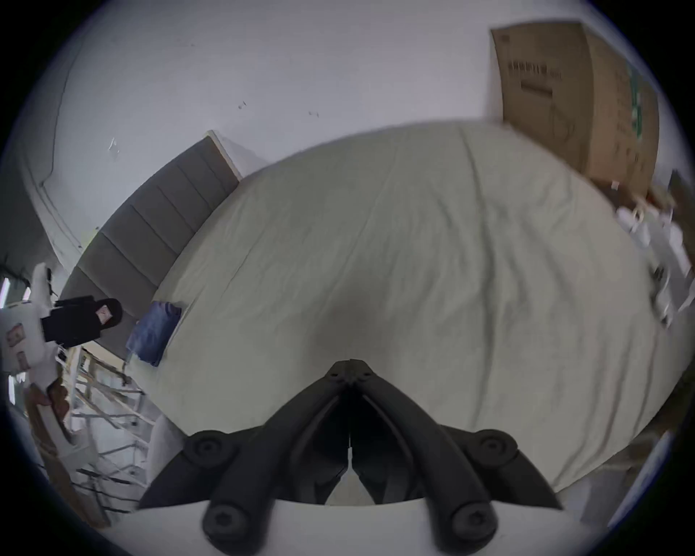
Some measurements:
Tell me: the surface at <232, 299> or the surface at <309, 171>, which is nearer the camera? surface at <232, 299>
How far does the camera sit from the surface at <323, 264> in meters? 0.340
the surface at <517, 356> or the surface at <471, 146> nearer to camera surface at <517, 356>
Work out which of the surface at <420, 365> and the surface at <357, 341> is closer to the camera. surface at <420, 365>
